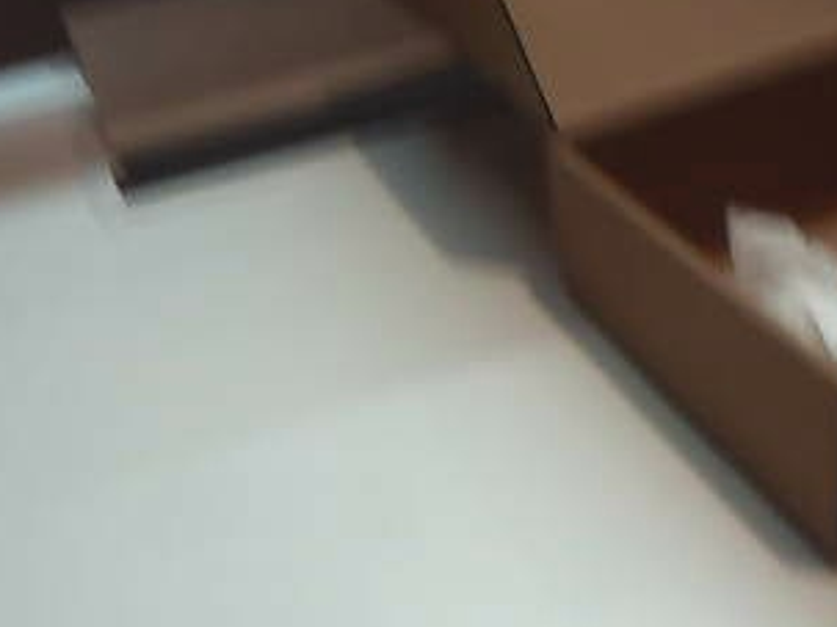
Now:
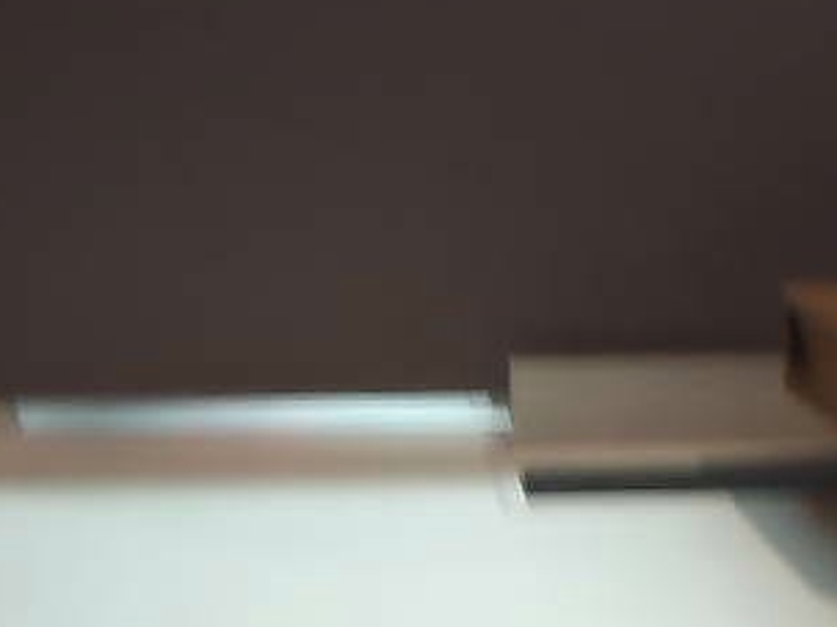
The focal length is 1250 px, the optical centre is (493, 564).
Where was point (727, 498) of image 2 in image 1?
[348, 143]
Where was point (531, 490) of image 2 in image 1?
[131, 181]
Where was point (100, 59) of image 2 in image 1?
out of view
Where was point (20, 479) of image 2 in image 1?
out of view
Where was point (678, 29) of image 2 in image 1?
out of view
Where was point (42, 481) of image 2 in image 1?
out of view
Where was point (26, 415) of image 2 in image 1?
out of view
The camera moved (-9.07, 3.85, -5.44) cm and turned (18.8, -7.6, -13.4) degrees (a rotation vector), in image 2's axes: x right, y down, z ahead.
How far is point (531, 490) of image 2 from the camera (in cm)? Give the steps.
Same point in image 1: (131, 181)
Lens distortion: small
Without the rotation = (131, 181) rotated by (-18.8, 7.6, 13.4) degrees = (363, 555)
Shift in x = 363 − 531 = -168 px
Pixels from centre = 363 − 493 = -130 px
Depth = (focal length × move right − pixels from centre × move ahead) ÷ shift = (1250 × (-9.07) − (-130) × (-5.44)) ÷ (-168) = (-11337.5 − 707.2) ÷ (-168) = -12044.7 ÷ (-168) = 71.7 cm
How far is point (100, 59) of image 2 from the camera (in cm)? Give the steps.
Same point in image 1: out of view, so can't triangulate
Estimated depth ≈ 68.6 cm
